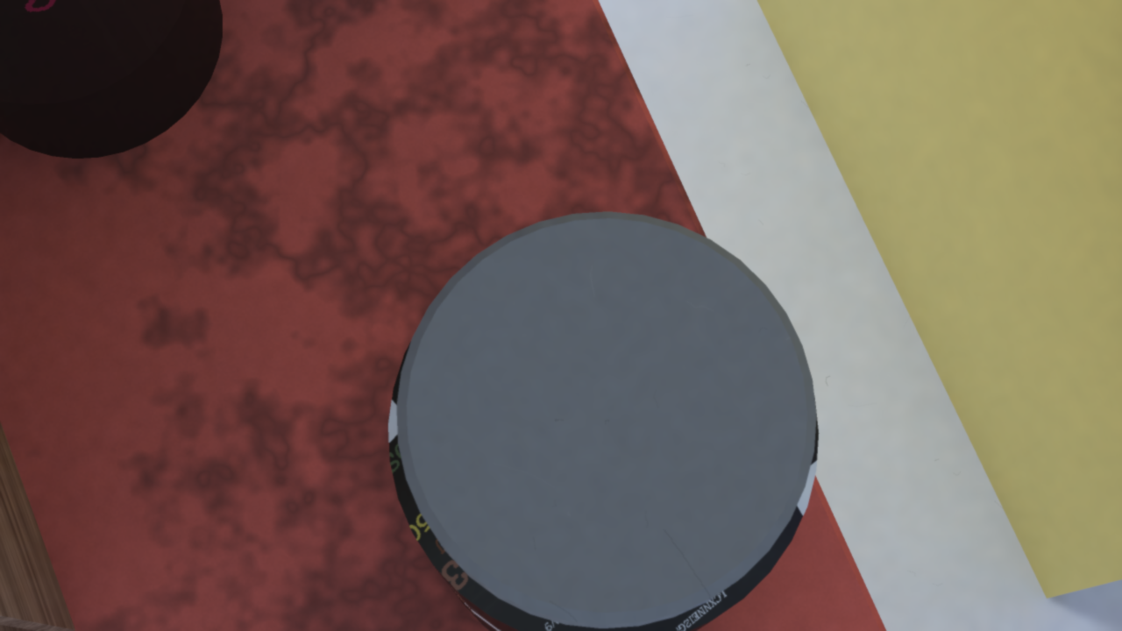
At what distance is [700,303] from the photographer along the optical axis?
0.960ft

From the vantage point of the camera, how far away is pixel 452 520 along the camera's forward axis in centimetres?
28.3

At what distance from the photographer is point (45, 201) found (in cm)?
43.7

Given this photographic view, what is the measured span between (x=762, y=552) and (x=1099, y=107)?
2.158 ft

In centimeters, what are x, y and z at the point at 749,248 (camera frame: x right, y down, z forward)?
(16.0, -5.7, 133.8)

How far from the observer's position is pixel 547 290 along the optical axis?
29.3cm

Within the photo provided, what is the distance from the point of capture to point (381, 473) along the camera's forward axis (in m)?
0.418

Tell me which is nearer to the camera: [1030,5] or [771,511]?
[771,511]

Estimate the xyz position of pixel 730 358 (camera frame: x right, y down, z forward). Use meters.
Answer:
(0.031, 0.008, 0.290)

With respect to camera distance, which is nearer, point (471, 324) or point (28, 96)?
point (471, 324)

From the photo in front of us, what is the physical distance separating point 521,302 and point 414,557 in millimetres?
140

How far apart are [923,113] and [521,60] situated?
28.59 inches

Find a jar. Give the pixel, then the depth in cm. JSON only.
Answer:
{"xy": [603, 428], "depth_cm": 28.7}

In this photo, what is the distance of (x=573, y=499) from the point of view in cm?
28.4

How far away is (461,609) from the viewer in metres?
0.410

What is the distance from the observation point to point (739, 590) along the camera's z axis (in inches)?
11.72

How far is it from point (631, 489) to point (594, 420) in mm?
14

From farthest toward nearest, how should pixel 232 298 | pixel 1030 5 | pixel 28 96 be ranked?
pixel 1030 5 → pixel 232 298 → pixel 28 96
